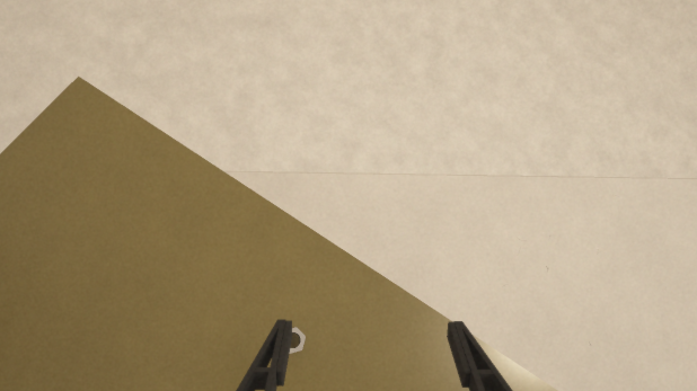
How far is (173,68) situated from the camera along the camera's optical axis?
135.3cm

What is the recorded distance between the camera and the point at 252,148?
1327 mm

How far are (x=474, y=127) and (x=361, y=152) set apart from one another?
14.10 inches

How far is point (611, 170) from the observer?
1516 mm

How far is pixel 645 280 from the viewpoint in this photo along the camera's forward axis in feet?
1.644

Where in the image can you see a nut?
(300,343)

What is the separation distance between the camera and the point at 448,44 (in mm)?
1543

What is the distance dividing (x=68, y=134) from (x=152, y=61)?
3.291ft

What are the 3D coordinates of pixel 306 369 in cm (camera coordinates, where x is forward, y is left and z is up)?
(41.7, 3.5, -14.6)

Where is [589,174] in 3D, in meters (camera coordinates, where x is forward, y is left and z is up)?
(1.497, -0.726, 0.065)

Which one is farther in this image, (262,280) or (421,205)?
(421,205)

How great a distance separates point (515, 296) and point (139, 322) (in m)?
0.336

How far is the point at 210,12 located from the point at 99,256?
117.9 centimetres

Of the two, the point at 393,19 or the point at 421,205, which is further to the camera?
the point at 393,19

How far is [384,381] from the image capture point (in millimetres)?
426

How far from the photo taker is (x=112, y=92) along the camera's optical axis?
4.269ft

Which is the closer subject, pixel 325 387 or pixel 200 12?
pixel 325 387

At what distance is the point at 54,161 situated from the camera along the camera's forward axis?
429mm
